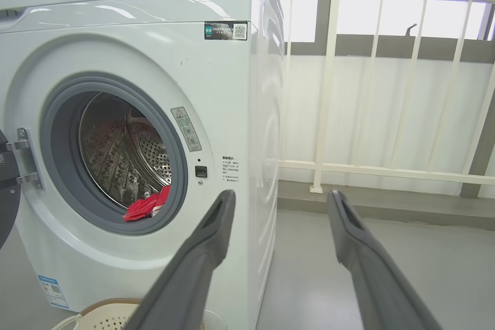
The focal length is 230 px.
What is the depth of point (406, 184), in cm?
138.9
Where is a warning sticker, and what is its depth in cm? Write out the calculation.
Pixel: (184, 123)
Opposite edges: (177, 108), (197, 150)
Size in the image = √((197 - 177)² + (150 - 108)²) = 47 px
Real size ≈ 8.3 cm
Depth = focal length × real size / size in the image = 230 × 8.3 / 47 = 40.6 cm
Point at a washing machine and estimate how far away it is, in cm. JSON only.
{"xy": [128, 82], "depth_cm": 40.7}
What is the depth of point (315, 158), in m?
1.321
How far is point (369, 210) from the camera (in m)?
1.244
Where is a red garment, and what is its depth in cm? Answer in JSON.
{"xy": [140, 209], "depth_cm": 55.2}
